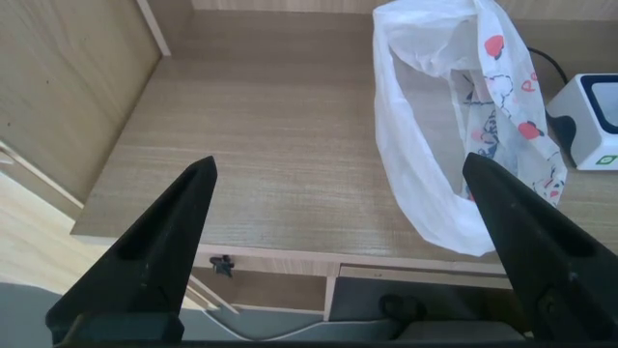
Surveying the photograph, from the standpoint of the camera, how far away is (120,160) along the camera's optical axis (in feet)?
1.370

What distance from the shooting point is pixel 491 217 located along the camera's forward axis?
0.349 feet

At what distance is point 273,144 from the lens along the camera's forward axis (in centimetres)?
42.7

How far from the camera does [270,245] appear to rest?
0.353m

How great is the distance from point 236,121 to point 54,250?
15.24 inches

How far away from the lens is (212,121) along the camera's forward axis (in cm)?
45.2

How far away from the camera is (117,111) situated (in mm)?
450

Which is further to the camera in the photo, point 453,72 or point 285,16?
point 285,16

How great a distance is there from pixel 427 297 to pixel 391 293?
0.360 ft

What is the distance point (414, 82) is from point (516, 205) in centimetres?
43.1

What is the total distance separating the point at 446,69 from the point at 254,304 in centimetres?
73.0

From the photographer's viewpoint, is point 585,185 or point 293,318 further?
point 293,318

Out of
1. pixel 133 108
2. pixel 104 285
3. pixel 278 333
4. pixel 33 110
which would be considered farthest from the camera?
pixel 278 333

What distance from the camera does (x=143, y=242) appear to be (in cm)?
8.6

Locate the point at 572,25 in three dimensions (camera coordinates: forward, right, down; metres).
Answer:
(0.567, 0.474, -0.279)

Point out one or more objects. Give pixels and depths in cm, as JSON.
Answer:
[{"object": "bag", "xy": [454, 126], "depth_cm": 44.0}]

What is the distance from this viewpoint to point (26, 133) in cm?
32.5

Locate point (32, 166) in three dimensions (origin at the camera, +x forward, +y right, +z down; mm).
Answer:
(336, -285, -17)
